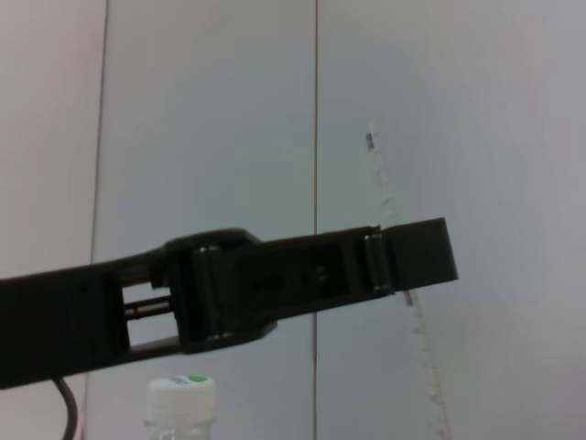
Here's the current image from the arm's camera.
Range to the spot at (x=298, y=322)?
(A) 0.563 meters
(B) 0.303 meters
Answer: (A)
Camera-to-spot at (x=94, y=117) range?
(A) 1.472 meters
(B) 0.825 meters
Answer: (B)
Guess how far the ruler at (x=385, y=194) is from the lens.
(A) 0.515 meters
(B) 1.619 meters
(C) 2.870 meters
(D) 0.914 meters
Answer: (A)
If you measured from the camera, would the spot at (x=286, y=178) or the spot at (x=138, y=235) be closer?
(A) the spot at (x=138, y=235)
(B) the spot at (x=286, y=178)
Answer: (B)
The spot at (x=367, y=314) is less than 0.9 meters from camera, true?
(A) Yes
(B) No
Answer: (A)
In this picture, how far from the camera is the spot at (x=569, y=313)?
(A) 0.187 meters
(B) 0.409 meters
Answer: (B)
How far does the camera sit from the spot at (x=301, y=27)?
(A) 0.605 meters
(B) 0.308 meters
(C) 0.157 meters
(D) 1.189 meters
Answer: (A)
What's the as-the-crow-flies distance from the ruler at (x=385, y=194) to the spot at (x=138, y=235)?
(A) 0.138 meters
(B) 0.228 meters
(C) 0.377 meters
Answer: (C)
